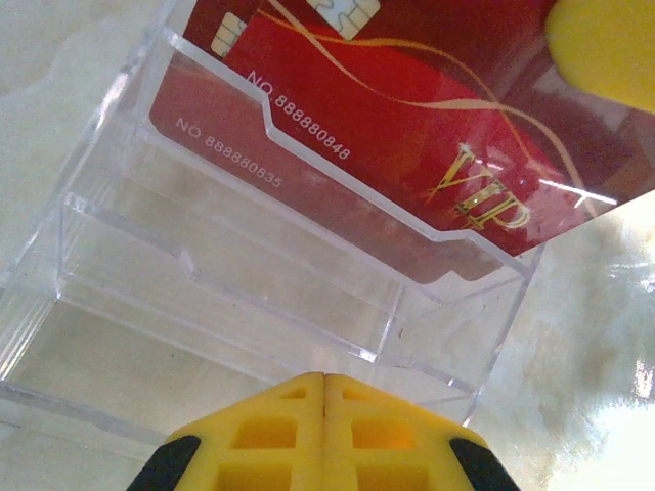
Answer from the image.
How far away does the surface at (194, 353) sit from the point where this was shot? Report lengths in m.
Answer: Approximately 0.121 metres.
What distance is the surface at (158, 326) from the camera at? Report lengths in m.
Answer: The depth is 0.118 metres.
between the surface at (130, 256) and the surface at (620, 354) which is further from camera
Answer: The surface at (620, 354), it's more distant.
I'm wondering how far the surface at (194, 353) is from the surface at (620, 354). Report lengths in m.
Answer: 0.217 metres or so.
Compare the depth of the surface at (648, 336) and the surface at (256, 377); which is closer to the camera?
Answer: The surface at (256, 377) is nearer.
what depth is the surface at (317, 296) at
Report lengths in m.
Answer: Depth: 0.140 metres.
